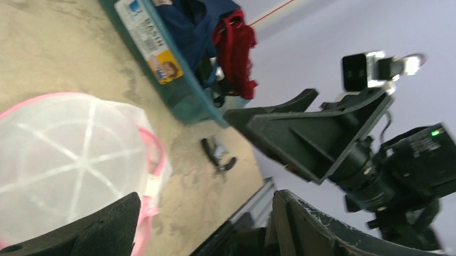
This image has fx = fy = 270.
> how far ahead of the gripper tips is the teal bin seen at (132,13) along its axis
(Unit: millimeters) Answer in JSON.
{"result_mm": 294}
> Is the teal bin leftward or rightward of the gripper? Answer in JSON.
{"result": "left"}
